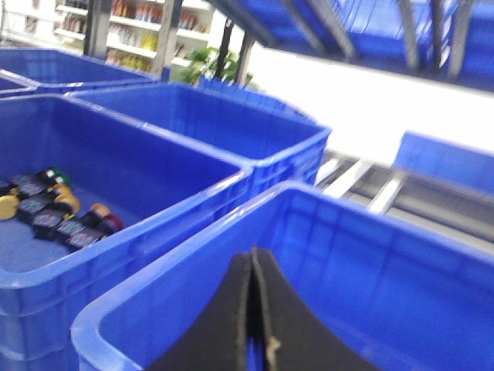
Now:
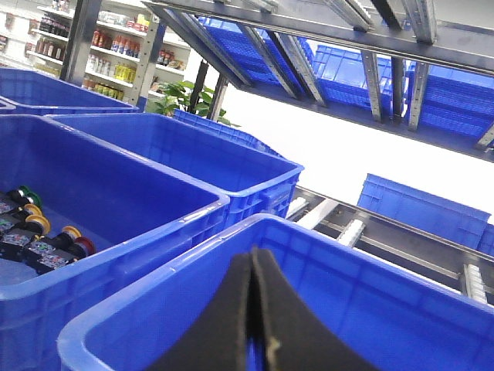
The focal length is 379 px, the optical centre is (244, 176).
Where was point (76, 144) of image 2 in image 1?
[97, 121]
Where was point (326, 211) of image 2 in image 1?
[360, 173]
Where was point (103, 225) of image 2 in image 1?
[131, 200]
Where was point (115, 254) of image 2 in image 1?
[133, 234]
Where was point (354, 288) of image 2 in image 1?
[387, 258]
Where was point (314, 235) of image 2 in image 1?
[342, 204]
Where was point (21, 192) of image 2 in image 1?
[49, 172]
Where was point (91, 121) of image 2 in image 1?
[112, 97]
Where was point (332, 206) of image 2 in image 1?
[365, 168]
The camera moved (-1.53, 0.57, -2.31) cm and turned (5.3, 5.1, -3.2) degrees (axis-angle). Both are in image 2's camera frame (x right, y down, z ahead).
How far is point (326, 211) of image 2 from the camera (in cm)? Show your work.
In image 1: (360, 173)
Lens distortion: small
With the camera's turn undone = (360, 173) rotated by (-5.3, -5.1, 3.2) degrees = (323, 213)
Shift in x = 323 - 326 = -3 px, too small to triangulate
Depth ≈ 103.8 cm
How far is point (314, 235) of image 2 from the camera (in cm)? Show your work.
In image 1: (342, 204)
Lens distortion: small
With the camera's turn undone = (342, 204) rotated by (-5.3, -5.1, 3.2) degrees = (305, 243)
Shift in x = 305 - 314 = -9 px, too small to triangulate
Depth ≈ 47.4 cm
